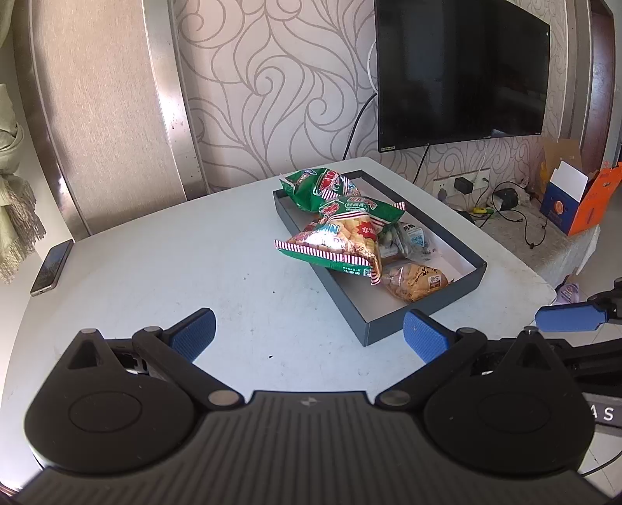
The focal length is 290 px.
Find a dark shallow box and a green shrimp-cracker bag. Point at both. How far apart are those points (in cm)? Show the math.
Dark shallow box: at (368, 298), depth ≈ 32.7 cm
Green shrimp-cracker bag: at (342, 242), depth ≈ 28.1 cm
Difference in the image plane ≈ 7.4 cm
Depth difference = 32.7 - 28.1 = 4.6 cm
Straight-line distance = √(difference in the image plane² + depth difference²) = √(7.4² + 4.6²) = 8.7 cm
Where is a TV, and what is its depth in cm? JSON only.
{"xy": [463, 69], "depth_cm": 65.3}
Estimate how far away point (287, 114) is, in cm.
67.1
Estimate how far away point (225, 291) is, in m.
0.360
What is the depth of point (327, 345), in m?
0.285
